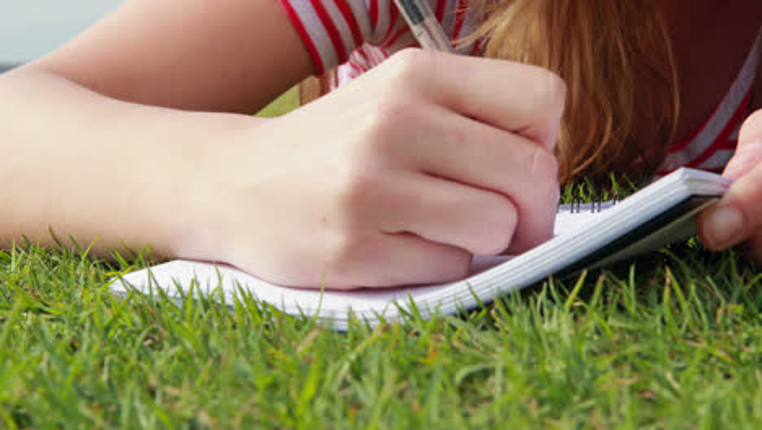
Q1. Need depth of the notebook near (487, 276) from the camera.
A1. I'd estimate 12.1 inches.

